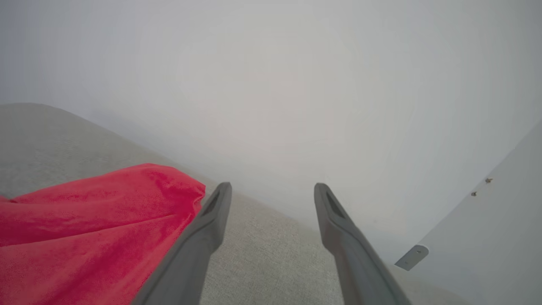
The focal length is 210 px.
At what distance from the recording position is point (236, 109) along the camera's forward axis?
453 millimetres

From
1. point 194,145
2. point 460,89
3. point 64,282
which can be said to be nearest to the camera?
point 64,282

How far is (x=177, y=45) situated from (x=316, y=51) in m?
0.280

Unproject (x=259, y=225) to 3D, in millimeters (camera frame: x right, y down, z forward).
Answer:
(-17, 113, 327)

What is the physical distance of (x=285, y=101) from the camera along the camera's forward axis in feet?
1.345

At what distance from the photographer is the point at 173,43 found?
0.424 m

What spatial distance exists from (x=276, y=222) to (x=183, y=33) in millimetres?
394

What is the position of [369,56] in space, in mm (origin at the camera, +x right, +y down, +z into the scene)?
(157, -152, 331)

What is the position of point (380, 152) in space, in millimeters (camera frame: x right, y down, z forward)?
(209, 0, 399)

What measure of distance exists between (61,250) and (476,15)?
55.6 cm

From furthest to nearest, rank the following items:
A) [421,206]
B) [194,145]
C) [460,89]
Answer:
[194,145] > [421,206] > [460,89]

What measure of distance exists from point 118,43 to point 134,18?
0.083 metres

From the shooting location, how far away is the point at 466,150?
0.353 meters

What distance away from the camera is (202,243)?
0.075m

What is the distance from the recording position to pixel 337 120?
15.62 inches

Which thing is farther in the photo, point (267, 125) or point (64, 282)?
point (267, 125)

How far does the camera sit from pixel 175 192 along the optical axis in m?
0.288

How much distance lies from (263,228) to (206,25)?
0.373 meters

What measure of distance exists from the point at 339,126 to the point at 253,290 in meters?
0.303

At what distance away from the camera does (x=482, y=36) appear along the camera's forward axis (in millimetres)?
275

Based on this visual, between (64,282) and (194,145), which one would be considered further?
(194,145)

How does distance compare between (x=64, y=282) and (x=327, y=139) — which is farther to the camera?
(x=327, y=139)

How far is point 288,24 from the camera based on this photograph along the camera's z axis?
0.344 metres
